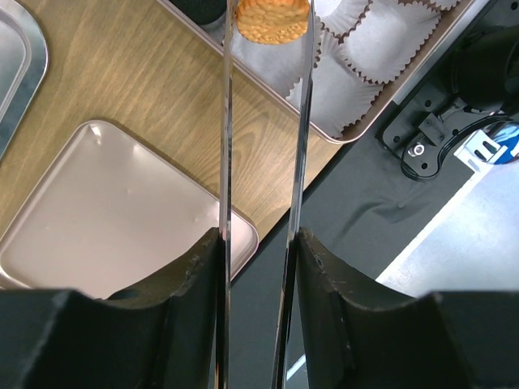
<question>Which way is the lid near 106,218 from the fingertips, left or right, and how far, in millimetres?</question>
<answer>Left by 140 mm.</answer>
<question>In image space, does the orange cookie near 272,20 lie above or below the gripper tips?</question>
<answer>Above.</answer>
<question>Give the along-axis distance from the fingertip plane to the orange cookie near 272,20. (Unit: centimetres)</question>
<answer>12.7 cm.</answer>
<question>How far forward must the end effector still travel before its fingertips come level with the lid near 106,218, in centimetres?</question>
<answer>8.7 cm.</answer>
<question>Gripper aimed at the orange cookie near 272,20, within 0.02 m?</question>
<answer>Nope.</answer>
